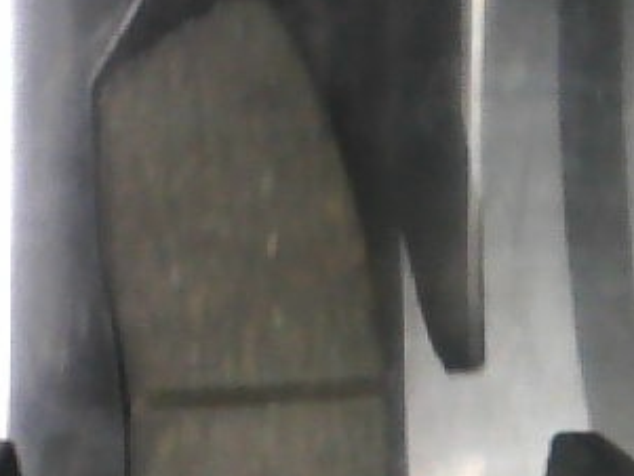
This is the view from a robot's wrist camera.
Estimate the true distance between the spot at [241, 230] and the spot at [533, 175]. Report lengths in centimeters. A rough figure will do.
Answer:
4cm
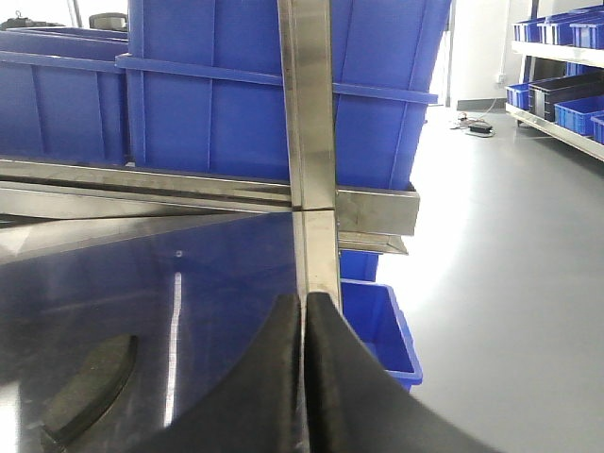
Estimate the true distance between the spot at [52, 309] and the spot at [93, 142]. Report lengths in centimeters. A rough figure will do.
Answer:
39cm
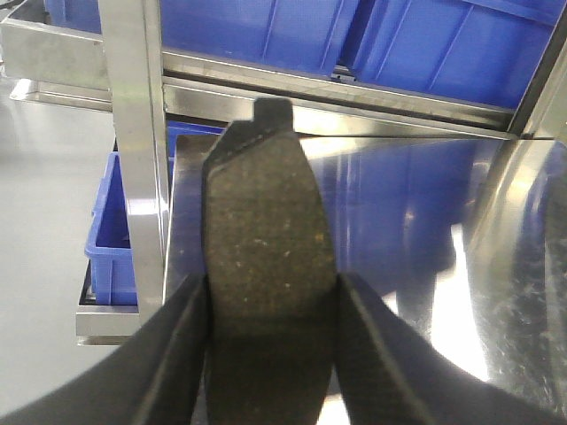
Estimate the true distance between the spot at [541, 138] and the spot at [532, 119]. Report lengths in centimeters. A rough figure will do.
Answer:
4cm
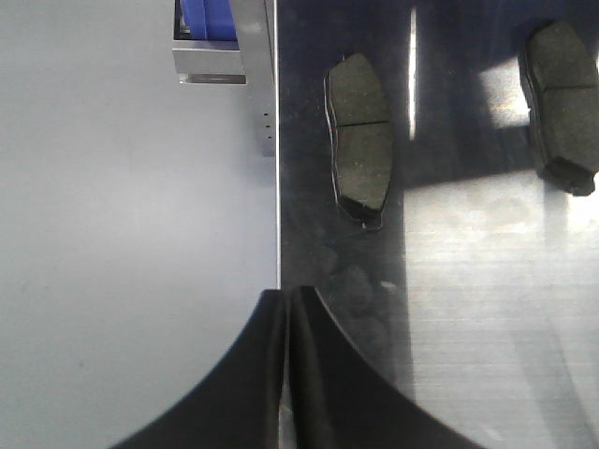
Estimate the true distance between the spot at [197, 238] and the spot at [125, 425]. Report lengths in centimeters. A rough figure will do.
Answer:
41cm
